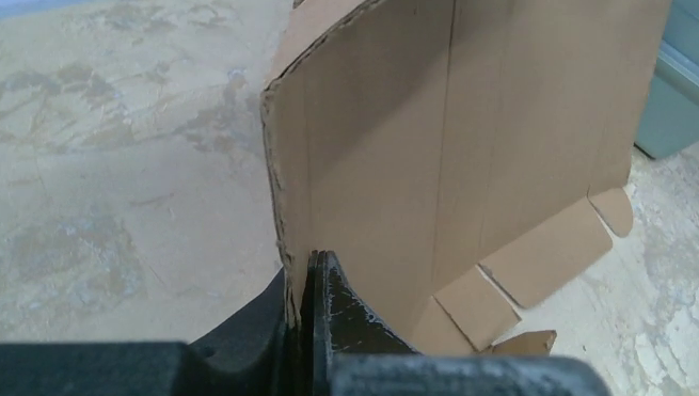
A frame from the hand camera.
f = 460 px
nearest pick (pixel (597,236), pixel (247,285)) = pixel (247,285)
pixel (682,348) ↔ pixel (274,239) distance (centimetres) = 39.5
pixel (225,32) distance from viewpoint (centimetres) = 47.5
